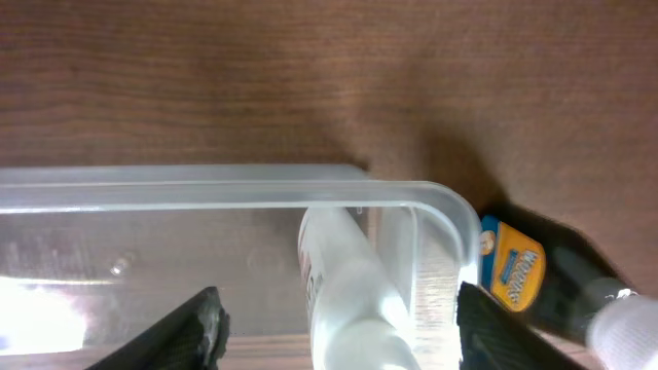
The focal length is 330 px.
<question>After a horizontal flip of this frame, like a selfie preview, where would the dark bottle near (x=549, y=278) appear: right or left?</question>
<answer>Left.</answer>
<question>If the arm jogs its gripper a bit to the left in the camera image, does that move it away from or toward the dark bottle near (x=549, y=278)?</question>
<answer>Away from.</answer>
